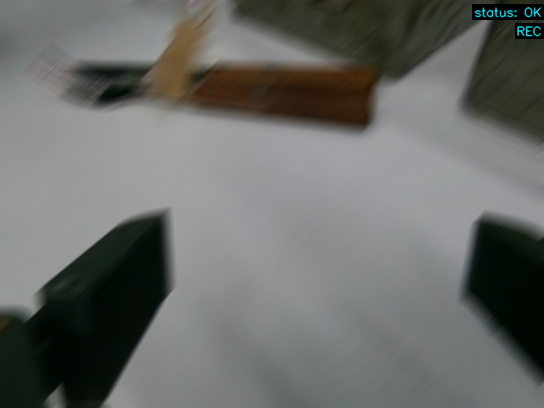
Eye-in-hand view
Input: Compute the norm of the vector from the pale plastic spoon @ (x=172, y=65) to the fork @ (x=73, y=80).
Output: 8.3 cm.
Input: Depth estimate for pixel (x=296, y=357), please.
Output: 12.2 cm.
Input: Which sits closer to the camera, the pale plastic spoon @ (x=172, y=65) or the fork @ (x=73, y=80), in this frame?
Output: The pale plastic spoon.
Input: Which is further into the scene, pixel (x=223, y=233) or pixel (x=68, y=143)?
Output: Pixel (x=68, y=143).
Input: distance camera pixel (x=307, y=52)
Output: 24.0 cm.
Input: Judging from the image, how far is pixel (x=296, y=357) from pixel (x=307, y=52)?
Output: 19.1 cm.
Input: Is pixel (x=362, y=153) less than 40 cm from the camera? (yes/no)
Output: Yes.
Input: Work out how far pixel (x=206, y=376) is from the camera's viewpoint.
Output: 12.2 cm.
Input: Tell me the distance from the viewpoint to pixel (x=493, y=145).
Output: 17.4 cm.
